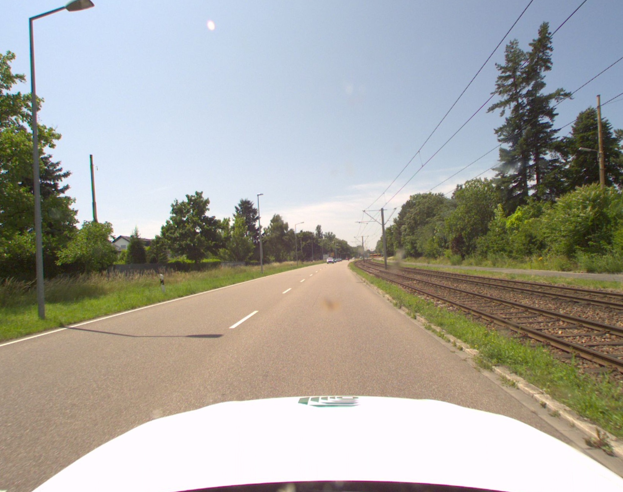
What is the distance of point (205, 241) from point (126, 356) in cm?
4228

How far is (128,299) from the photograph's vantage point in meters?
15.3

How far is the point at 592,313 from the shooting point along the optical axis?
8.66m

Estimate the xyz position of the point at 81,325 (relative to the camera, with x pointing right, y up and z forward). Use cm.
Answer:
(-598, -206, 979)

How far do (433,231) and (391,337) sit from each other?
204 feet

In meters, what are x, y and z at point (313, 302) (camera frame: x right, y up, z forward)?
(0.11, -2.05, 13.48)

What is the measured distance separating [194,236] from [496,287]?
113ft

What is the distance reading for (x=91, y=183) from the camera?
29982mm

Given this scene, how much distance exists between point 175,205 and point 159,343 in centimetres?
3885

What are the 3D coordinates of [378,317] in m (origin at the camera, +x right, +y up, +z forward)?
(1.81, -1.89, 9.77)

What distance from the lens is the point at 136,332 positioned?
8.45m

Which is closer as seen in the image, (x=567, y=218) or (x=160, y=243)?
(x=567, y=218)

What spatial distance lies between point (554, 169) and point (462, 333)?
45.6 m

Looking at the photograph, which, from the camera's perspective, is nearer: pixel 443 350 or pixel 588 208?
pixel 443 350

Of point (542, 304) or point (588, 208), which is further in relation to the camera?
point (588, 208)

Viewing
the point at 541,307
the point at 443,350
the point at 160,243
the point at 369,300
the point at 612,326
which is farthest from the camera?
the point at 160,243

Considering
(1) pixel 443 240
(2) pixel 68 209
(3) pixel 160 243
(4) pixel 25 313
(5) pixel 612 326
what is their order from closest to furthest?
(5) pixel 612 326, (4) pixel 25 313, (2) pixel 68 209, (3) pixel 160 243, (1) pixel 443 240

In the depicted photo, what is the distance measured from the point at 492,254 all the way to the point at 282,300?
3033cm

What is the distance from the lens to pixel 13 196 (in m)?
16.5

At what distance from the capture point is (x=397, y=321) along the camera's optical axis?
8.95m

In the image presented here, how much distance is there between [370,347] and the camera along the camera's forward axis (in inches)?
252

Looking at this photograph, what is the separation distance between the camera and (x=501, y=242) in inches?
1412

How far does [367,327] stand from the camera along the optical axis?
8317 millimetres
